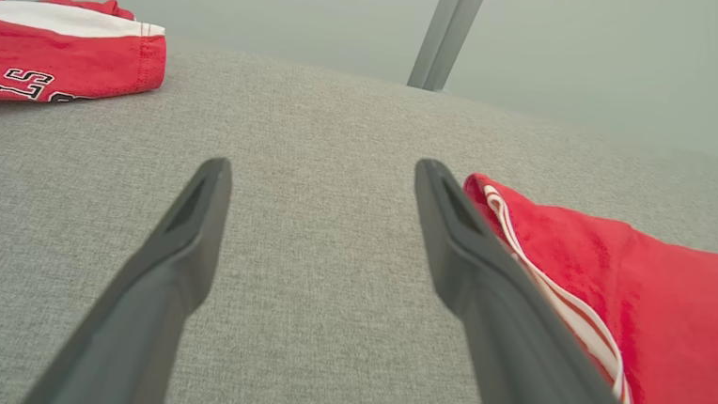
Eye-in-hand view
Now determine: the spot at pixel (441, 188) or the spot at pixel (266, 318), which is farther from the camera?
the spot at pixel (266, 318)

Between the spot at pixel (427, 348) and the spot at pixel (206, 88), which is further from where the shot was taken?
the spot at pixel (206, 88)

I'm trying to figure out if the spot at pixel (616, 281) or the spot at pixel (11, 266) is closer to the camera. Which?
the spot at pixel (11, 266)

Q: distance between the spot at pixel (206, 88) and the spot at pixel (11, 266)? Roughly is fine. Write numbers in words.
nineteen centimetres

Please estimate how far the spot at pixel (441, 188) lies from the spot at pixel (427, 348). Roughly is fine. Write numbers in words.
fifteen centimetres

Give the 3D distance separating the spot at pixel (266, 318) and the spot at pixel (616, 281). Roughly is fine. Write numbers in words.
twenty-one centimetres

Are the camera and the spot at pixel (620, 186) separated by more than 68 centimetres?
no

